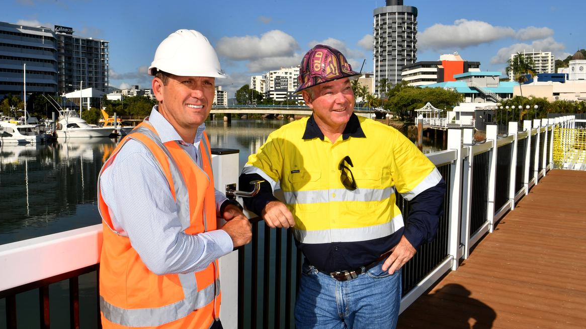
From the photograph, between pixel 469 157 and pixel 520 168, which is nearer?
pixel 469 157

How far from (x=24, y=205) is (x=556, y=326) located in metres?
26.4

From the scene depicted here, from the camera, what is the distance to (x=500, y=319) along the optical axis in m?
3.25

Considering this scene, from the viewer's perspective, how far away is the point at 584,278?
13.3ft

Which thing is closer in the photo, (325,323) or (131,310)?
(131,310)

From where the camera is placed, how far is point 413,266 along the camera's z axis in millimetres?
3468

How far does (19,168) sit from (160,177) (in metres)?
41.0

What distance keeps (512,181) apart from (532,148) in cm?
284

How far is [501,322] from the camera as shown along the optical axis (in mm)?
3205

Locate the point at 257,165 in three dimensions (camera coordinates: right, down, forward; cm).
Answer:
(-14, 0, 202)

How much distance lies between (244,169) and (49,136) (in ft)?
210

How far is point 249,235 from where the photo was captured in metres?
1.53

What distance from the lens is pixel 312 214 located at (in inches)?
77.1

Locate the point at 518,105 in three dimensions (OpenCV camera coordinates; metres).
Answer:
(25.21, -6.64, 55.40)

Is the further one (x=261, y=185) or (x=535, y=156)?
(x=535, y=156)

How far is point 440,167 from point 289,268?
199 centimetres

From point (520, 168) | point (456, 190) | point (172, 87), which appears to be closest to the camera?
point (172, 87)

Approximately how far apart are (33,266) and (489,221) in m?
5.13

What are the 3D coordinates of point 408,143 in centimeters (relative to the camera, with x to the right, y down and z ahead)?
(48, -8, 204)

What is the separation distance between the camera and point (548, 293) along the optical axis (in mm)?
3710

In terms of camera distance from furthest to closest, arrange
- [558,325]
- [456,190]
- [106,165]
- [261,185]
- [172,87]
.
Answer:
[456,190]
[558,325]
[261,185]
[172,87]
[106,165]

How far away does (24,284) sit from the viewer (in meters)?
1.28

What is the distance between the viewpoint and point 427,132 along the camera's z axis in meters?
69.2
